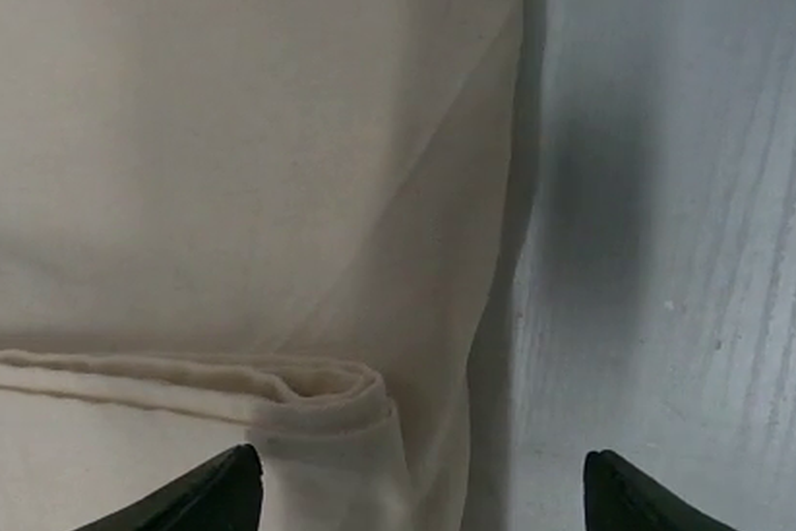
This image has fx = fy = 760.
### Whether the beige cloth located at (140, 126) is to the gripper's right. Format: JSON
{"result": false}

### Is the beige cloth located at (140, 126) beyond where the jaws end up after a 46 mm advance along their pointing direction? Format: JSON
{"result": true}

